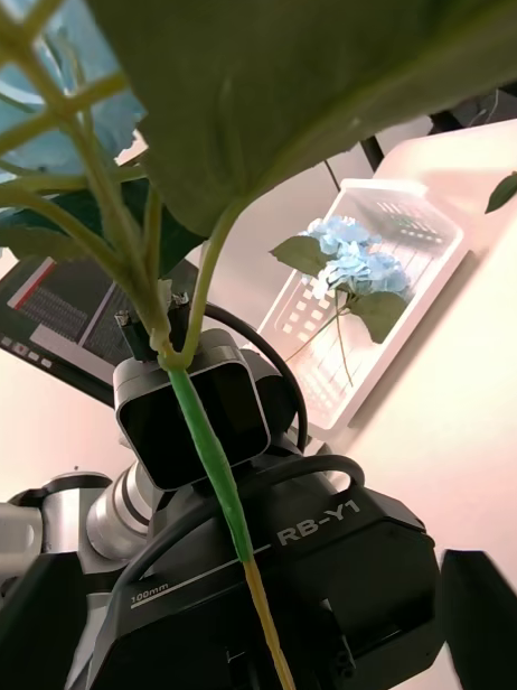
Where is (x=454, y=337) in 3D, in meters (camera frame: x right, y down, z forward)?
(0.247, -0.009, 0.556)

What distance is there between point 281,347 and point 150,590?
72.4 centimetres

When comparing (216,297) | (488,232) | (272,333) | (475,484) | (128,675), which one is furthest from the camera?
(216,297)

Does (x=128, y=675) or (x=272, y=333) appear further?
(x=272, y=333)

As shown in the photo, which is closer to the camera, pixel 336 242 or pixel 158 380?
pixel 158 380

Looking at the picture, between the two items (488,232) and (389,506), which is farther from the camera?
(488,232)

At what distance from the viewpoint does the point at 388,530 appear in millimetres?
137

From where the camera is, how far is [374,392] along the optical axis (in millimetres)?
644

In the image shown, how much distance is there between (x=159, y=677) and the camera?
128 mm

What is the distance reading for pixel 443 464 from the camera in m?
0.487

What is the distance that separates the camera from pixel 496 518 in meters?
0.411

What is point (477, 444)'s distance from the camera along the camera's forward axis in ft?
1.520

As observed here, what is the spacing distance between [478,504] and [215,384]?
1.330 ft

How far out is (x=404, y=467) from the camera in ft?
1.754

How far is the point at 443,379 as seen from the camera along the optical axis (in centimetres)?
54.1

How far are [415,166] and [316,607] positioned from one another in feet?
2.805

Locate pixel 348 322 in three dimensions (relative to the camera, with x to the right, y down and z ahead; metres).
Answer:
(0.158, -0.040, 0.776)

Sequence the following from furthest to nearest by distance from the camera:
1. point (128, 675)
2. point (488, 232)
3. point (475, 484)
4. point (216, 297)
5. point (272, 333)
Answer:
point (216, 297), point (272, 333), point (488, 232), point (475, 484), point (128, 675)

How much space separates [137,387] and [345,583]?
0.089 m

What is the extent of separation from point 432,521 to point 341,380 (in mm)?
287

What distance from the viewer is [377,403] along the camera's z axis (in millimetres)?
628

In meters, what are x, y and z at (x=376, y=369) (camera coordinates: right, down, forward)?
(0.163, 0.033, 0.610)

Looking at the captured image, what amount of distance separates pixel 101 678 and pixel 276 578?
0.058m
